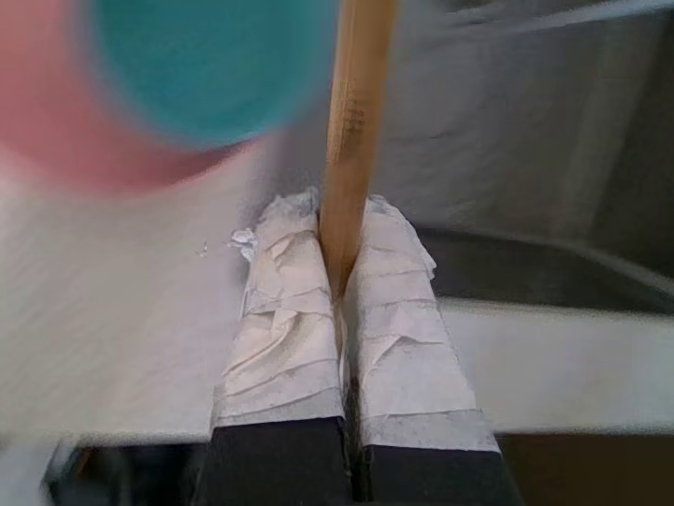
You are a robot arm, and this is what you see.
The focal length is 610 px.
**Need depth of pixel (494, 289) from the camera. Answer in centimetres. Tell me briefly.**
Estimated at 51.7 cm.

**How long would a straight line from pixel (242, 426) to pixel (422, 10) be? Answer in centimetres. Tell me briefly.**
Best guess: 60.2 cm.

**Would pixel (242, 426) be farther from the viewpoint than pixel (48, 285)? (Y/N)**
N

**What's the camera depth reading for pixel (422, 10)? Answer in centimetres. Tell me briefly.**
61.1 cm from the camera.

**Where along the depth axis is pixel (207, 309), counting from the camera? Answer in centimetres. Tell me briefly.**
Approximately 36.0 cm.

